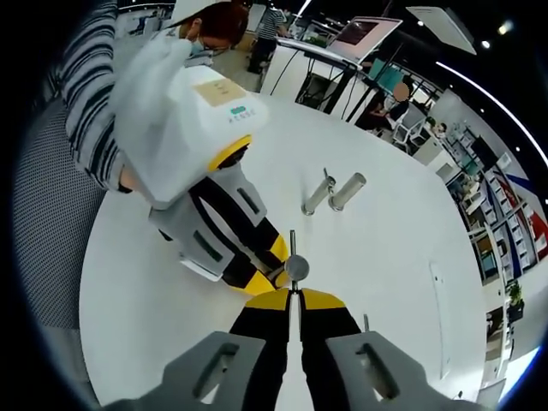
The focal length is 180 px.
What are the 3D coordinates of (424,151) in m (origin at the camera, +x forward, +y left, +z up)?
(2.422, -2.488, 1.029)

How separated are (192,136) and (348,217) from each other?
250 millimetres

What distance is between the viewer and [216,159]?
7.2 centimetres

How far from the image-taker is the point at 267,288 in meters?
0.139

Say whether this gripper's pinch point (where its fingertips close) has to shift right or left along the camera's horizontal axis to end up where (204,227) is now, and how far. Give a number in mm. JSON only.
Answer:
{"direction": "left", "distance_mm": 58}

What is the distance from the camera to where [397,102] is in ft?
5.304

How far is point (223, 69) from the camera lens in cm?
229.5

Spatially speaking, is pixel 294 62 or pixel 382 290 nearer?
pixel 382 290

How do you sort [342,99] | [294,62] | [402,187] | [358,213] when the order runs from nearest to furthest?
1. [358,213]
2. [402,187]
3. [294,62]
4. [342,99]

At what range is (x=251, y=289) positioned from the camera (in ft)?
0.422

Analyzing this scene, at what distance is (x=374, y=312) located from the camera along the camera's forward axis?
7.50 inches

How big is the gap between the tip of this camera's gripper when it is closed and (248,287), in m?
0.032

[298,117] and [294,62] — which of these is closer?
[298,117]

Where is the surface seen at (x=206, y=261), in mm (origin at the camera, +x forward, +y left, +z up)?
(110, 52, -35)

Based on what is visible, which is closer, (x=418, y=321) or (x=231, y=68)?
(x=418, y=321)

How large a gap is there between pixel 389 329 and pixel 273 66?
2114 millimetres

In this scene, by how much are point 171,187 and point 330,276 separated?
0.623ft

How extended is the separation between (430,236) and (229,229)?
0.450 meters

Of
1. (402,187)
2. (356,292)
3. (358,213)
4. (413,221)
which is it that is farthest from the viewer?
(402,187)

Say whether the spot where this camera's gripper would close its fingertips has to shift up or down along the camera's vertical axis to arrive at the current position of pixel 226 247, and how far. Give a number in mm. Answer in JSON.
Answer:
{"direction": "up", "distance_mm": 35}

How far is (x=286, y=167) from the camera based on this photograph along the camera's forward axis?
275mm

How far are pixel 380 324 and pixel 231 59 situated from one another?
4523 millimetres

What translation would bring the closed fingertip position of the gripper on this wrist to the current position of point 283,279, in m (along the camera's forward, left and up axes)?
(0.016, 0.005, 0.004)

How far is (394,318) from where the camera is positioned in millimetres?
193

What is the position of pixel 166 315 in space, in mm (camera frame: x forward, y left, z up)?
(118, 109, -97)

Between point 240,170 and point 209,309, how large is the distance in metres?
0.129

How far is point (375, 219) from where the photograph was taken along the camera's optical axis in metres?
0.286
